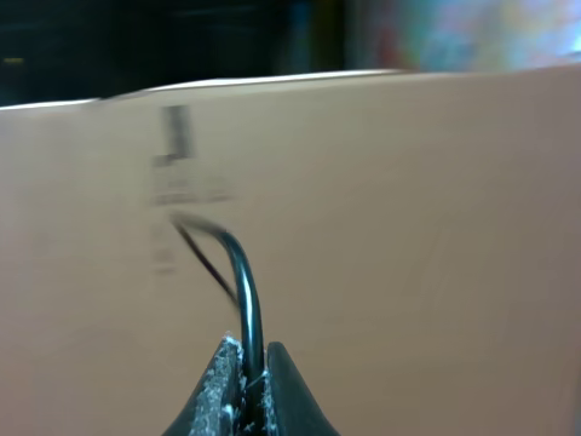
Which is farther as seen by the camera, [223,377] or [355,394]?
[355,394]

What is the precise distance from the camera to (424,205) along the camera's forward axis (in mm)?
529

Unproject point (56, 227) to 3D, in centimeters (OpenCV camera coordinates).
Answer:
(-30.5, 1.2, 48.7)

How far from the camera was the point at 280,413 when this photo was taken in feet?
0.20

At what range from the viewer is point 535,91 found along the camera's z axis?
1.618 feet

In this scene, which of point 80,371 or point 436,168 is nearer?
point 436,168

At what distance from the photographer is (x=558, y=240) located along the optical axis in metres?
0.56

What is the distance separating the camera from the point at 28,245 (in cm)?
49.0

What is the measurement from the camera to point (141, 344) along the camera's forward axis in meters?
0.55

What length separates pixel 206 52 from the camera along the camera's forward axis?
7.851 ft

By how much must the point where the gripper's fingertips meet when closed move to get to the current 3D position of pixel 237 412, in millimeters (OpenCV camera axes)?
(-1, -3, -31)

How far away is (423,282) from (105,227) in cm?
43.8

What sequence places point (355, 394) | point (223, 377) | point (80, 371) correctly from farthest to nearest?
point (355, 394), point (80, 371), point (223, 377)

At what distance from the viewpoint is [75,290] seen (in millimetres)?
515

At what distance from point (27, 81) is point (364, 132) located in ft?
8.49

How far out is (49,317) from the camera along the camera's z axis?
522 mm

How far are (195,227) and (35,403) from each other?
374mm

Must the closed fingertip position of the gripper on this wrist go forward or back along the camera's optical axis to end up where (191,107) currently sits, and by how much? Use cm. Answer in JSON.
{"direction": "forward", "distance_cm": 36.7}

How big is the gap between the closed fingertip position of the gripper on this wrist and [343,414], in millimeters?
599

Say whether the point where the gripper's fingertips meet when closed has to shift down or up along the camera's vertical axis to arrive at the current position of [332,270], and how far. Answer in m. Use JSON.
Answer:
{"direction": "down", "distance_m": 0.037}

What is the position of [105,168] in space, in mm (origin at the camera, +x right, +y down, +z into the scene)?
(-230, -61, 472)

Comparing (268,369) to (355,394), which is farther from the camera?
(355,394)

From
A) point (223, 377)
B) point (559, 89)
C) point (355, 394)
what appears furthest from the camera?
point (355, 394)

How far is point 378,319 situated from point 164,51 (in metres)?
2.31

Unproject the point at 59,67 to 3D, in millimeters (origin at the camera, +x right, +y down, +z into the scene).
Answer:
(-1414, -926, 2290)

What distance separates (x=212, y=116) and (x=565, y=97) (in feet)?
1.41

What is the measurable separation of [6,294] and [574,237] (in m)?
0.78
